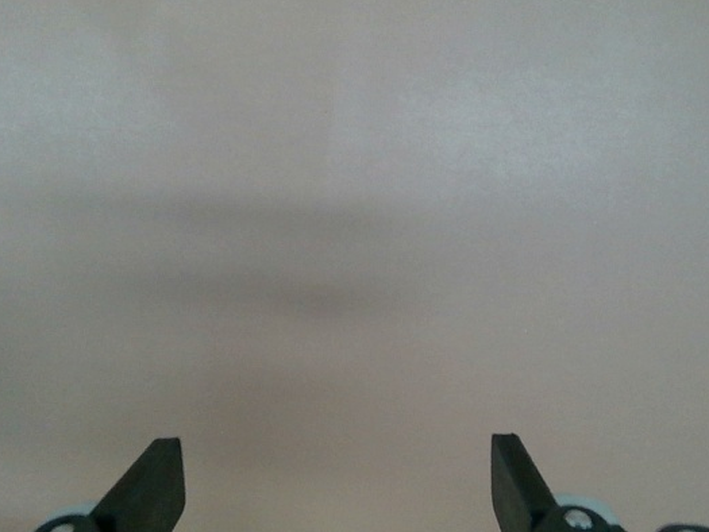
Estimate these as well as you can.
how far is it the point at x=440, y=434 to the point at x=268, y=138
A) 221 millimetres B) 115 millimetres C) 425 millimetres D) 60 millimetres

C) 425 millimetres

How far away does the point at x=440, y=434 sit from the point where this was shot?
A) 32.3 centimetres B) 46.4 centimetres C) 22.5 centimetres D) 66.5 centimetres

D) 66.5 centimetres

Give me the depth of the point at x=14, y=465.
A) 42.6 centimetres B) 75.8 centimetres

B) 75.8 centimetres

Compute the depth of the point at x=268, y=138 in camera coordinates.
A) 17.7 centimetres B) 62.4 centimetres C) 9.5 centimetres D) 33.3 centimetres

B) 62.4 centimetres

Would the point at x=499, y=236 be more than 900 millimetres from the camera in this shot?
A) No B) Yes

A) No

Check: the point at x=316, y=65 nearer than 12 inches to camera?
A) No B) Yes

A) No

